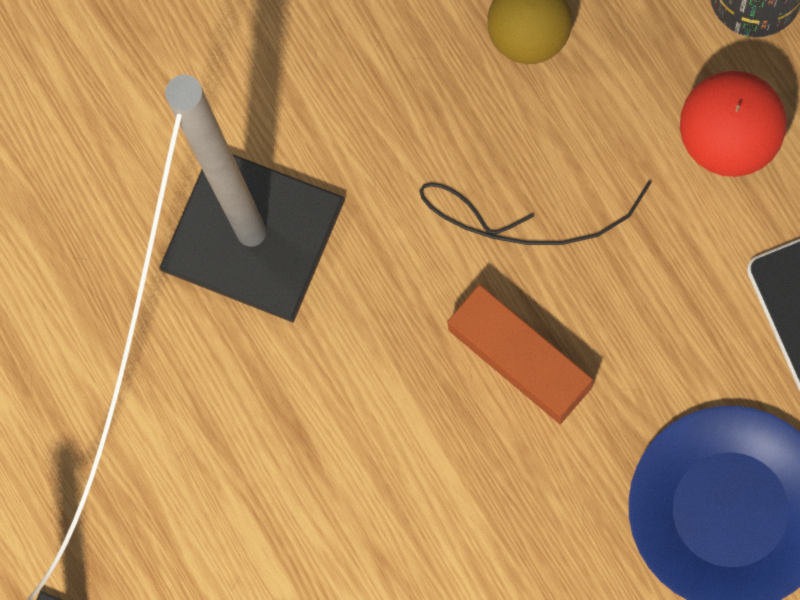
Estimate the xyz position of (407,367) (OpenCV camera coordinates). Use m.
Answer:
(0.006, 0.053, 1.956)

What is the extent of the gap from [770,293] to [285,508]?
41.1cm

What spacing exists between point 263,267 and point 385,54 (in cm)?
20.1

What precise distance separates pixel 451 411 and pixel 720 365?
0.694 feet

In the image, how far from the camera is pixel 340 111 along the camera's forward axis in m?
2.000

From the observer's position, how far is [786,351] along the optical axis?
6.346 ft

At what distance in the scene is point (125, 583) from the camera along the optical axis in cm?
193.3

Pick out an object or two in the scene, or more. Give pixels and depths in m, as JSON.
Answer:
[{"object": "block", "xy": [520, 354], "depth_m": 1.911}]

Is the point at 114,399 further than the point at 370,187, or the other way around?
the point at 370,187

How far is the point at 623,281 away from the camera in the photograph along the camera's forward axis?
1961 millimetres

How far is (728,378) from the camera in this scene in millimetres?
1941

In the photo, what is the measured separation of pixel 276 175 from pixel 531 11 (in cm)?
23.8

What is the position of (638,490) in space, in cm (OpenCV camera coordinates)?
(18.2, 14.5, 191.3)

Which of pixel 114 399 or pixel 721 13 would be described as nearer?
pixel 114 399

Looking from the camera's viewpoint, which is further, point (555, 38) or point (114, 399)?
point (555, 38)

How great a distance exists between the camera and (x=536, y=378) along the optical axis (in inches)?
75.07

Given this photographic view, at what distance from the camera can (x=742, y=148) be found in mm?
1908

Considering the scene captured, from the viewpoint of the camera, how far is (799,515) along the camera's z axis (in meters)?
1.909
